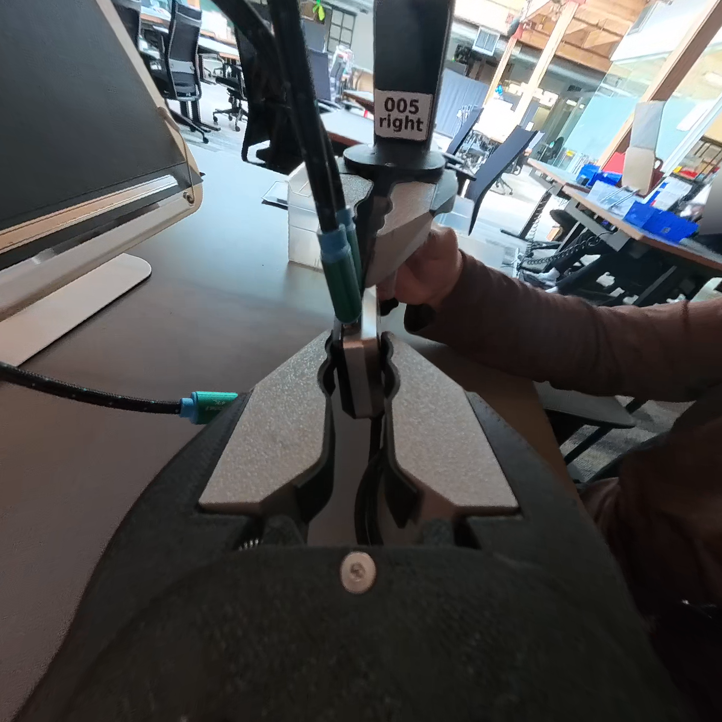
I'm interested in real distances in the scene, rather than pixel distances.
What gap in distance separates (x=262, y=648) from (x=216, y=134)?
4704 mm

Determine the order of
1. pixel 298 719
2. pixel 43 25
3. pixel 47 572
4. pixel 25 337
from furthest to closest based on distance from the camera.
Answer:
pixel 25 337
pixel 43 25
pixel 47 572
pixel 298 719

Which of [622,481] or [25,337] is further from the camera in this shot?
[622,481]

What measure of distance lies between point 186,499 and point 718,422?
451 mm

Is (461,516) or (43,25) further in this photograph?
(43,25)

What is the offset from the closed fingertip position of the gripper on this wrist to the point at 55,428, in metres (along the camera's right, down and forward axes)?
(-0.197, 0.058, 0.044)

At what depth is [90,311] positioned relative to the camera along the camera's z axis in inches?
10.52

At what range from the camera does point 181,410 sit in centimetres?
17.0

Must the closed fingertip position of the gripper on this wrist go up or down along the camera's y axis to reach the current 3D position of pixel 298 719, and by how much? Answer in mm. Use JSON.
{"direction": "down", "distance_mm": 58}

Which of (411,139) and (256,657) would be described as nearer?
(256,657)

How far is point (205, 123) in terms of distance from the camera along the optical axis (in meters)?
3.704

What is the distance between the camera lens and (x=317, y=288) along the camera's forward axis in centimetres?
39.8

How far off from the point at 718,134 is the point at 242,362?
20.041 feet

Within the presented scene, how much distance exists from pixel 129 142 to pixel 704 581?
23.32 inches

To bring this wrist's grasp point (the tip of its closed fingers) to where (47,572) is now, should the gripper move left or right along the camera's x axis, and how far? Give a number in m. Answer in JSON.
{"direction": "left", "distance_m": 0.154}

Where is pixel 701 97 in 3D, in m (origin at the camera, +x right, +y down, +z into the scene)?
(4.138, -3.202, 3.682)

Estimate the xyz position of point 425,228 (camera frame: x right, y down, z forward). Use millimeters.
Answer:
(36, -74, 168)

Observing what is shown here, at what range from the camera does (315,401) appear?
9.1 centimetres

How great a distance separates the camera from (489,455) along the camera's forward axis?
7.4 cm

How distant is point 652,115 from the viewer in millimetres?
1732

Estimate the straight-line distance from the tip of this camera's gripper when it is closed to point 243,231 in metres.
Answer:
0.394

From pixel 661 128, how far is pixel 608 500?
603.3 centimetres

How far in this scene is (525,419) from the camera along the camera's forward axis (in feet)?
1.044

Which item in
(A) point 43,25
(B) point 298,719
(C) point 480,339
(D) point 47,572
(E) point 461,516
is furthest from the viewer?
(C) point 480,339

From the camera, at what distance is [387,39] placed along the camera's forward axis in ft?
0.584

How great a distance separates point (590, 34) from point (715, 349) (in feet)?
25.016

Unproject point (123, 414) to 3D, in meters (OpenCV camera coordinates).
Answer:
(-0.168, 0.038, 0.214)
